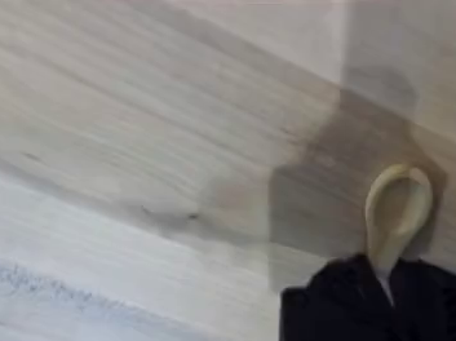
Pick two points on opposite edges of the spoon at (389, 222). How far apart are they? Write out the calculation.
Real size: about 2.4 cm
Endpoints: (364, 209), (413, 236)
Size in pixels = sqrt((413 - 364)^2 + (236 - 209)^2) = 56 px
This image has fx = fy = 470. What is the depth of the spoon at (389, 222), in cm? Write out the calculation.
Distance from the camera = focal length * real size / size in pixels = 470 * 2.4 / 56 = 20.1 cm
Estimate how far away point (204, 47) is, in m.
0.160
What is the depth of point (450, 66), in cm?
16.1
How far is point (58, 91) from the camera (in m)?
0.170
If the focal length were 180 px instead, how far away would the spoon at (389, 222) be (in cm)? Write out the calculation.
Distance from the camera = focal length * real size / size in pixels = 180 * 2.4 / 56 = 7.7 cm
